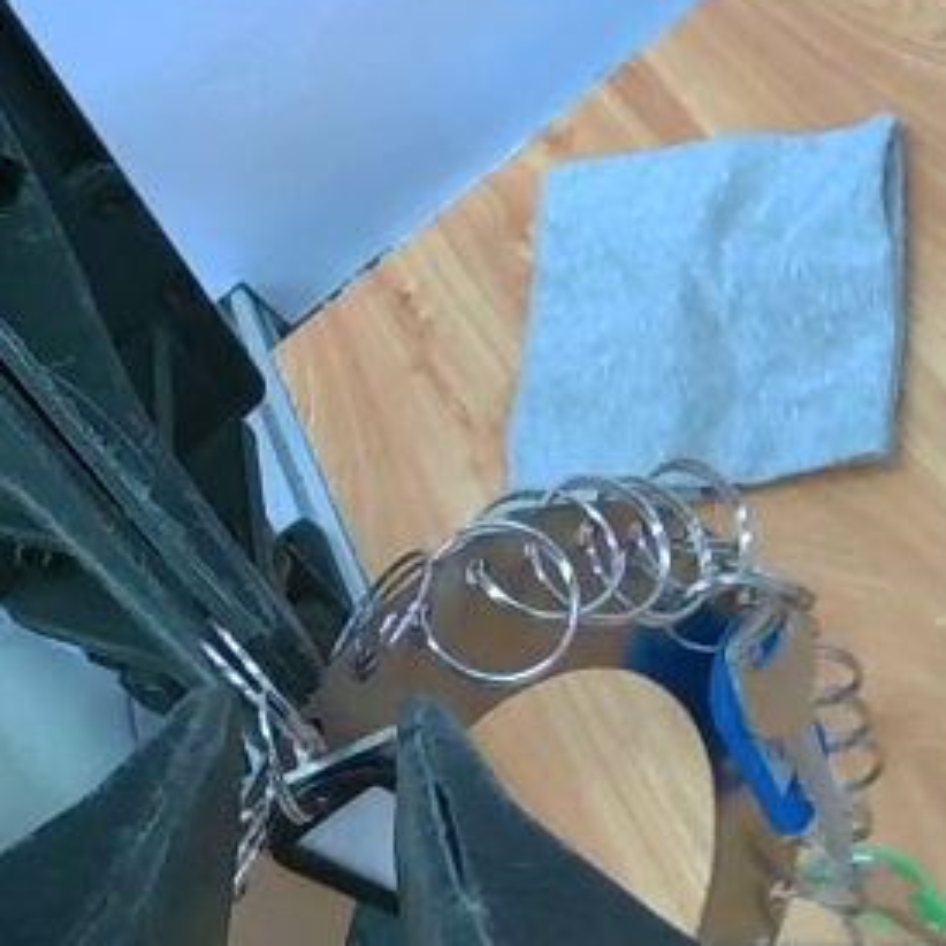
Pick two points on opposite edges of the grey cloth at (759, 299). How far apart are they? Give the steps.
Physical span ≈ 17.4 cm
Edges: (534, 303), (903, 297)
Apparent span = √((903 − 534)² + (303 − 297)²) = 369 px
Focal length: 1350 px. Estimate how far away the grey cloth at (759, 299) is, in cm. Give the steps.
Distance from the camera = focal length × physical span ÷ apparent span = 1350 × 17.4 ÷ 369 = 63.7 cm
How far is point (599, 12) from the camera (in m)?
0.790
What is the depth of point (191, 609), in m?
0.171
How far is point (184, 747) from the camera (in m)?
0.126
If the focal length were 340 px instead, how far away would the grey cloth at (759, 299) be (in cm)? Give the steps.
Distance from the camera = focal length × physical span ÷ apparent span = 340 × 17.4 ÷ 369 = 16.0 cm
